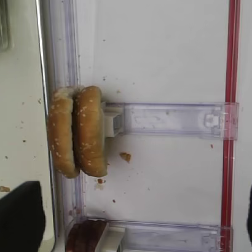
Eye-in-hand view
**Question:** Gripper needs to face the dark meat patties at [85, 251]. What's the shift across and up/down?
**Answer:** left by 0.059 m, down by 0.151 m

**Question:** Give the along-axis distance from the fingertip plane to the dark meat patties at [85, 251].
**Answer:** approximately 0.129 m

